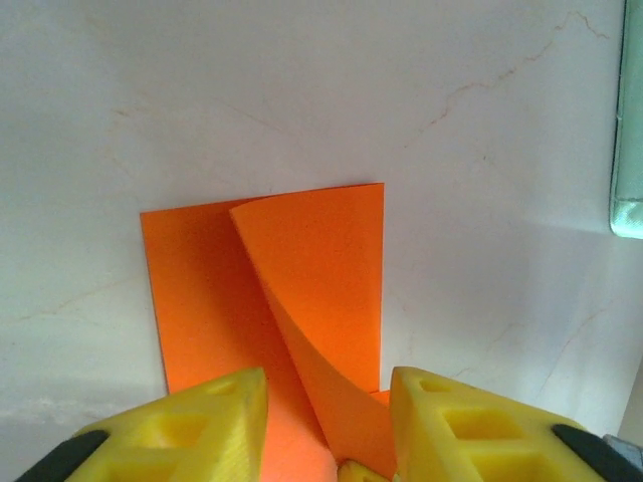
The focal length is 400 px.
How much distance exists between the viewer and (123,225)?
0.372 feet

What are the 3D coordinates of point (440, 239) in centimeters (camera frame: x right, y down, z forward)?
(6.2, -0.1, 20.7)

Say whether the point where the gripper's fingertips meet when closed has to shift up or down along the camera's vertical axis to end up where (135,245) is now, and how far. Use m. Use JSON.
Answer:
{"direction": "up", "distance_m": 0.033}

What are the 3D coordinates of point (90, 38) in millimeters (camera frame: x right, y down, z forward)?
(-60, -52, 101)

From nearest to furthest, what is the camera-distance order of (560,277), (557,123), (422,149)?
(422,149), (557,123), (560,277)

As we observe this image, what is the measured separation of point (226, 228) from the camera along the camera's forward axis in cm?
13.2

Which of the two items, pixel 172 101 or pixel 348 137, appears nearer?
pixel 172 101

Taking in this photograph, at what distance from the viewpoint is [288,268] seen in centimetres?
15.1

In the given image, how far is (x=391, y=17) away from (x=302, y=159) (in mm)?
71

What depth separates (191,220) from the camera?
0.125 m

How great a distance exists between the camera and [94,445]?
6.0 centimetres

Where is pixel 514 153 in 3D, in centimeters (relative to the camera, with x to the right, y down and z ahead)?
(11.6, -5.3, 23.6)

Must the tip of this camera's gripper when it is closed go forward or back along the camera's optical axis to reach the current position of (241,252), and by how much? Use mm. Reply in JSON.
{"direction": "forward", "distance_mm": 44}

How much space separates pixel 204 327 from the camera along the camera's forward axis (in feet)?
0.441

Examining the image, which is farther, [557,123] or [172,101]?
[557,123]

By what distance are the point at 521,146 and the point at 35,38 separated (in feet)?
0.788

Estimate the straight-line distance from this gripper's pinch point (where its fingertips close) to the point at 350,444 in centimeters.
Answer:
9.5

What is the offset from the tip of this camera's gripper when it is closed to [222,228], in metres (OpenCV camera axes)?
(-0.035, -0.039, 0.038)

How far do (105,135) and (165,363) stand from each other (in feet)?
0.238

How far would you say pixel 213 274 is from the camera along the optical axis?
0.435 ft

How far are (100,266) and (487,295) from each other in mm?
217

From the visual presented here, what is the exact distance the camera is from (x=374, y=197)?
171 millimetres

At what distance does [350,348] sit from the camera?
18.0 cm

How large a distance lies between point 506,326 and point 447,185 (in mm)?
129

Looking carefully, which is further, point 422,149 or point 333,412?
point 422,149

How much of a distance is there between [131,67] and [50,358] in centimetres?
8.4

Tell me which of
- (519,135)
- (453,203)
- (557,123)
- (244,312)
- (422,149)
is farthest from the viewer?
(557,123)
